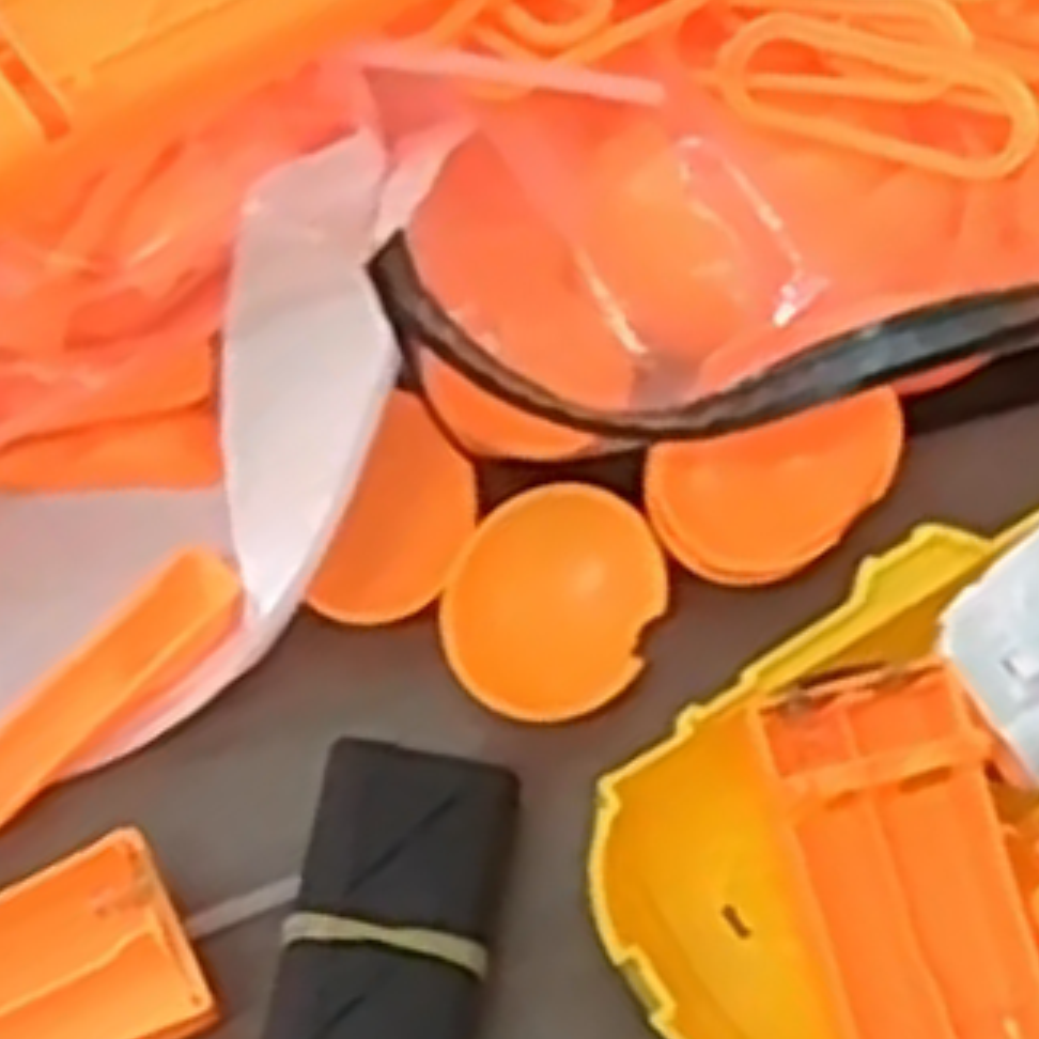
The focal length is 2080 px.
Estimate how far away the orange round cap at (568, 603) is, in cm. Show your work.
Edges: (553, 482), (553, 724)
Actual span ≈ 4.1 cm
Apparent span = 724 - 482 = 242 px
Distance = focal length · actual span / apparent span = 2080 · 4.1 / 242 = 35.2 cm
